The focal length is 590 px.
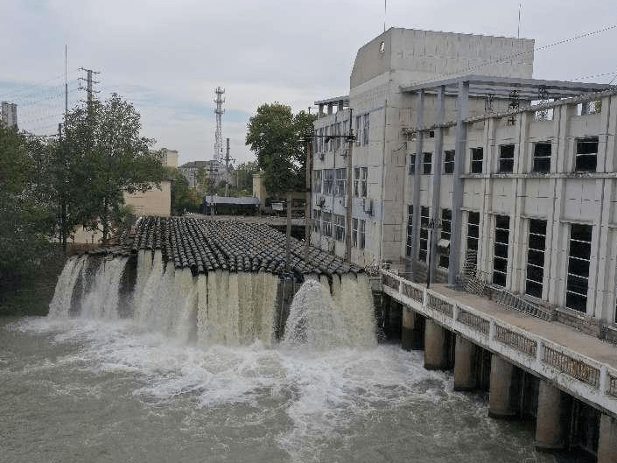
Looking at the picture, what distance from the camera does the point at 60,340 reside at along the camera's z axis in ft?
82.5

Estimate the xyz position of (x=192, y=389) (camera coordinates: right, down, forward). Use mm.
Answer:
(-3870, 5267, 19339)

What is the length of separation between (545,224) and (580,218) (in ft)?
6.24

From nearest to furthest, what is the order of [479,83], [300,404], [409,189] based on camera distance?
[300,404]
[479,83]
[409,189]

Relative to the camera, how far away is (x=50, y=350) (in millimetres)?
23590

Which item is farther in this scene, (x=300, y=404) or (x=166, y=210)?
(x=166, y=210)

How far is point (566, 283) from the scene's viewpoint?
19008mm

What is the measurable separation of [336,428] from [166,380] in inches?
263

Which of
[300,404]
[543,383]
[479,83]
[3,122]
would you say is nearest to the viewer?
[543,383]

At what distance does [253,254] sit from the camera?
2977 cm

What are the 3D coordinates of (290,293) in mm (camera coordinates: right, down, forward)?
(-727, 2578, 24244)

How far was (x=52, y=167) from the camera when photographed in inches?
1531

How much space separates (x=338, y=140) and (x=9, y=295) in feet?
71.5

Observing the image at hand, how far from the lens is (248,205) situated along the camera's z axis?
75.2 m

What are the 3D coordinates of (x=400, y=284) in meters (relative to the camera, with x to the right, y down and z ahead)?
(3.77, 2.20, 24.12)

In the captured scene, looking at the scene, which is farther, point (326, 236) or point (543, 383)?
point (326, 236)

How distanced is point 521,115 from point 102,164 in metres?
28.8

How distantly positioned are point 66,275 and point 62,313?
194cm

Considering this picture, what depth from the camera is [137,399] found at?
1849 cm

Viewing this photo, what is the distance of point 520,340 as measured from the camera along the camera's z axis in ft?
52.5

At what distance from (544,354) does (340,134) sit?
25353 millimetres

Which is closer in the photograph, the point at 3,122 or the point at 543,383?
the point at 543,383

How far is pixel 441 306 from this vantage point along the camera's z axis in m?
20.7
